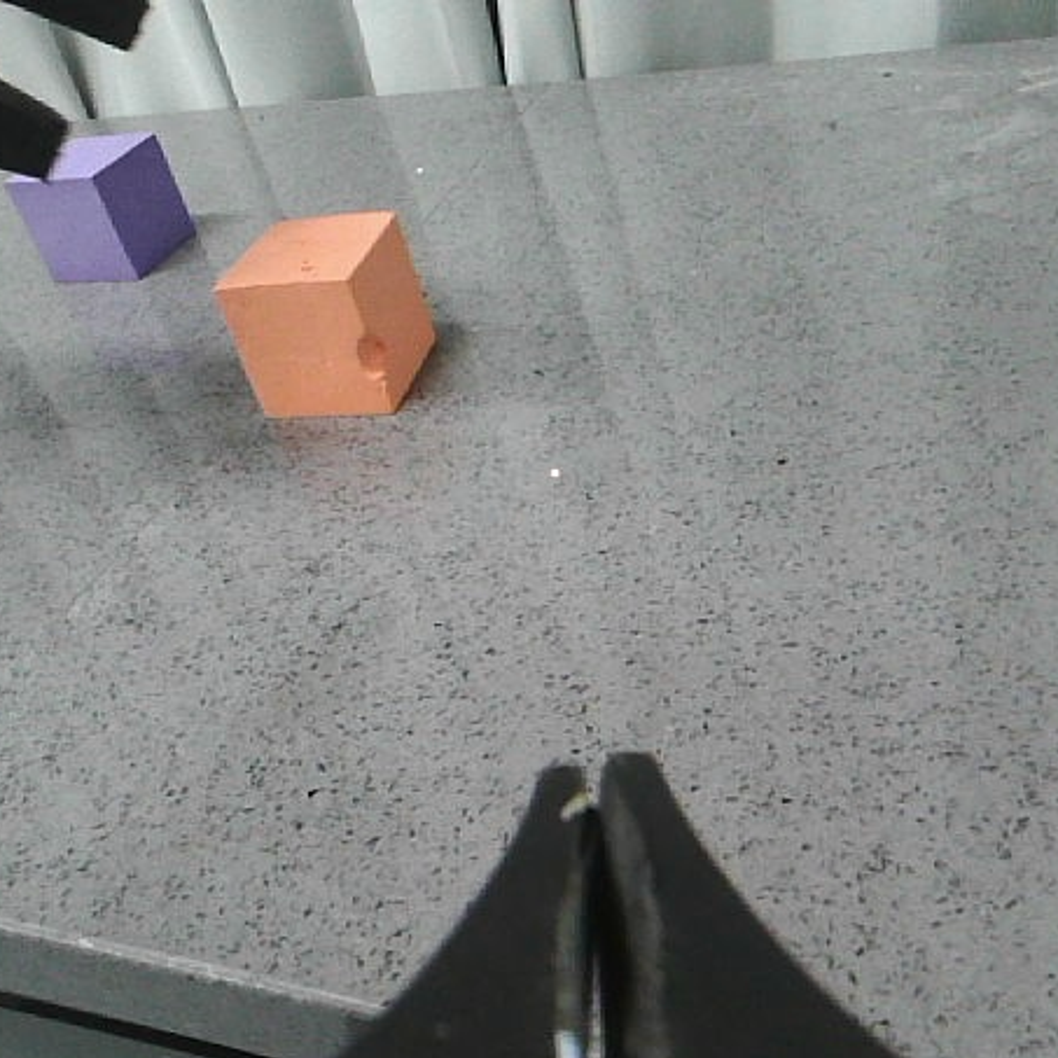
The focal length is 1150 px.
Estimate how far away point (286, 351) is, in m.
0.468
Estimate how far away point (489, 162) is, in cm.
67.9
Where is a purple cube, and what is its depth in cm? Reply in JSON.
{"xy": [110, 216], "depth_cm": 61.6}
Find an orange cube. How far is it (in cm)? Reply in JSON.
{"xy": [323, 302], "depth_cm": 44.9}
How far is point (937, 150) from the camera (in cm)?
57.6
